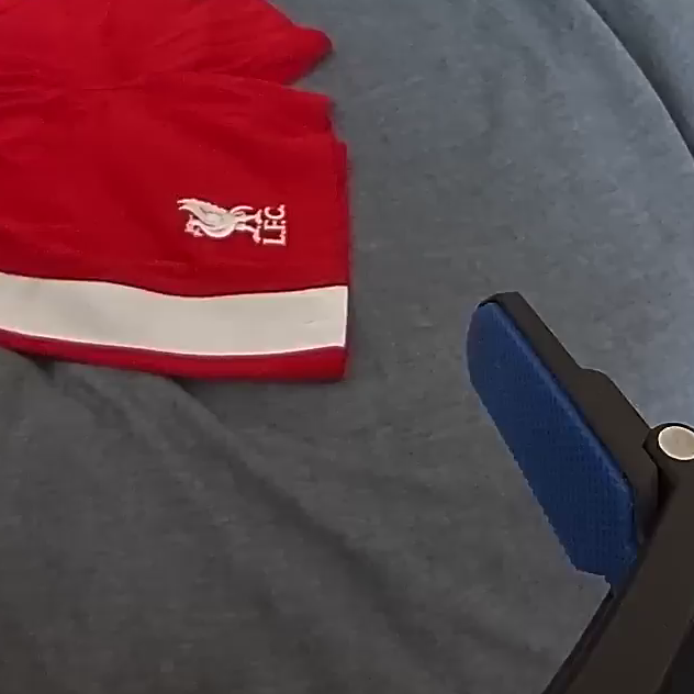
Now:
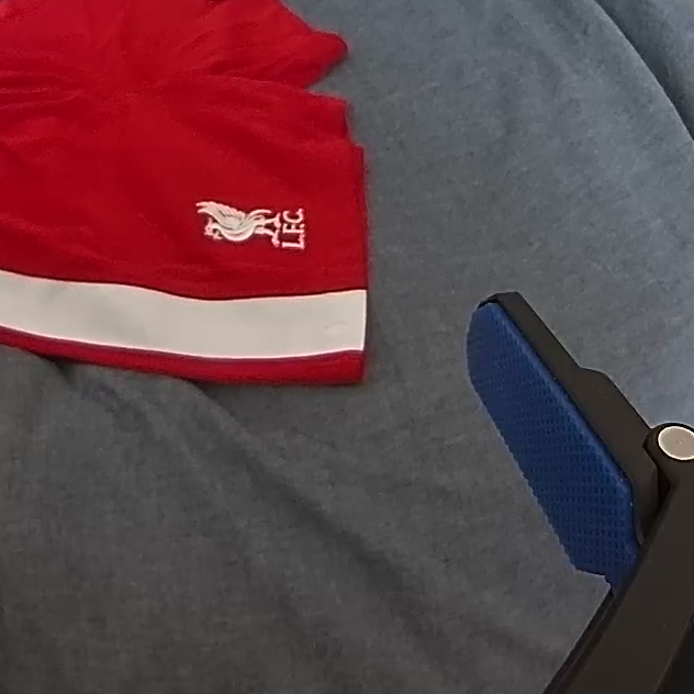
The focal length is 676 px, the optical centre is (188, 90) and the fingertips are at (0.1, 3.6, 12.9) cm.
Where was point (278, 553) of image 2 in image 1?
[258, 550]
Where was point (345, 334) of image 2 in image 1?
[325, 329]
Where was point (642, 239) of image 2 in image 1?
[629, 233]
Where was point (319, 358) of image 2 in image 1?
[300, 354]
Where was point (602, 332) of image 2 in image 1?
[586, 325]
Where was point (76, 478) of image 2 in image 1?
[55, 474]
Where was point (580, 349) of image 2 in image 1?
[571, 346]
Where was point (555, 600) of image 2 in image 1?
[541, 596]
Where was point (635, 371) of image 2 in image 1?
[620, 365]
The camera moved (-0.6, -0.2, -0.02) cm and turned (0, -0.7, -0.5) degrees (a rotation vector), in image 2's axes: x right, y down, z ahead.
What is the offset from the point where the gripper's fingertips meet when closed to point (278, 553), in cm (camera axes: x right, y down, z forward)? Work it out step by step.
In image 1: (258, 550)
Lens distortion: too large to triangulate
Depth ≈ 19.0 cm
Right of the camera ≈ 3.1 cm
Down from the camera ≈ 15.9 cm
From the fingertips = (right, down, depth) - fingertips = (3.1, 15.9, 19.0) - (0.1, 3.6, 12.9) = (3.0, 12.3, 6.1) cm
Between the fingers? no
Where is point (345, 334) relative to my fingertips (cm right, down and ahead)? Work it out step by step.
In image 1: (325, 329)
Lens distortion: too large to triangulate
Depth ≈ 25.3 cm
Right of the camera ≈ 6.3 cm
Down from the camera ≈ 9.8 cm
From the fingertips = (right, down, depth) - fingertips = (6.3, 9.8, 25.3) - (0.1, 3.6, 12.9) = (6.2, 6.2, 12.4) cm
Between the fingers? no
